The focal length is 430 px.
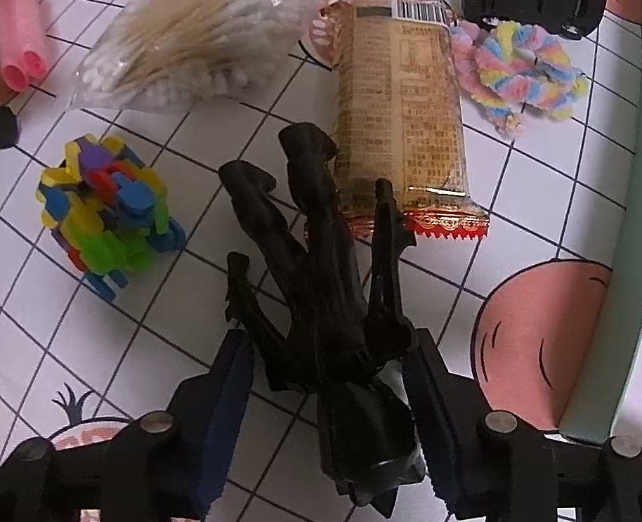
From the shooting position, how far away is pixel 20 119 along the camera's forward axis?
15.7 centimetres

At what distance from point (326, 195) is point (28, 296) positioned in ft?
0.39

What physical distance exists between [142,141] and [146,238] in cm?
5.1

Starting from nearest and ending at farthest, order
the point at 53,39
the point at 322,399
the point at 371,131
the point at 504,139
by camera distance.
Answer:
the point at 322,399 → the point at 371,131 → the point at 504,139 → the point at 53,39

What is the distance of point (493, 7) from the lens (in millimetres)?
149

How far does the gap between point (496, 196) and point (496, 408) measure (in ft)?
0.24

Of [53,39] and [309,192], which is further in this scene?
[53,39]

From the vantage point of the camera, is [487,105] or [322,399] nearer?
[322,399]

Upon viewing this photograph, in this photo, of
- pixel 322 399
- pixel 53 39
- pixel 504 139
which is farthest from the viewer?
pixel 53 39

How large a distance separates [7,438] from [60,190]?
0.10m

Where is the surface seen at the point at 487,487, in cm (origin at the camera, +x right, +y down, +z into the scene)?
(2.8, 4.0, 6.4)

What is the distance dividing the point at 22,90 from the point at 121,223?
0.12 meters

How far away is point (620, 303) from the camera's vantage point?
0.382 ft

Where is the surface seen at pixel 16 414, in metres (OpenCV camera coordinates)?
(-0.112, 0.059, 0.124)

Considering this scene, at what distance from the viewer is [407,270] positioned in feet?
0.45

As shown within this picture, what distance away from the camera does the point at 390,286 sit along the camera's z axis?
108mm

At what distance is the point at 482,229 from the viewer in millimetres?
131

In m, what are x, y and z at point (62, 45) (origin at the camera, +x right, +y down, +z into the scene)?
(-0.130, -0.105, 0.168)

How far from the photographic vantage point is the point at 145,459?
0.07 metres

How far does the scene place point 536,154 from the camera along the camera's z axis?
14.6 cm

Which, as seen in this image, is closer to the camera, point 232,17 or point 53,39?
point 232,17

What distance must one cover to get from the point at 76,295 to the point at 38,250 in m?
0.03

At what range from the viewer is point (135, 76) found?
136 millimetres
